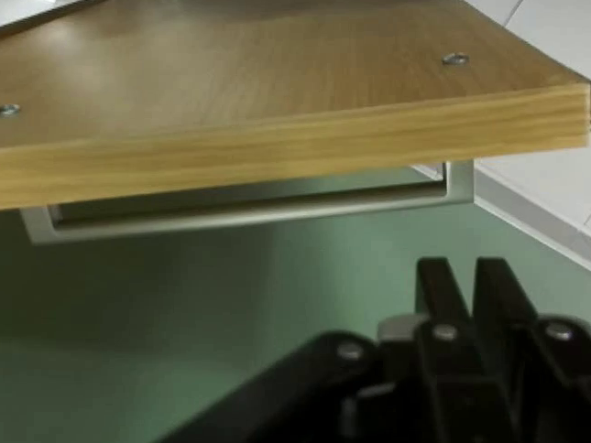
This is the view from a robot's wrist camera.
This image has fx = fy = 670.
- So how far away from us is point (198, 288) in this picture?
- 43.5 centimeters.
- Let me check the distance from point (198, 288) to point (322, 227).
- 19.4 centimeters.
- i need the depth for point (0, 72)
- 32.7 centimeters.
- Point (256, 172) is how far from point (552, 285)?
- 70.2 centimeters.
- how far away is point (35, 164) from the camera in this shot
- 19.5 centimeters.
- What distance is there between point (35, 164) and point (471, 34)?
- 17.3 centimeters.
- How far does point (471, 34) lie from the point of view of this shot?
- 26.9 centimeters.
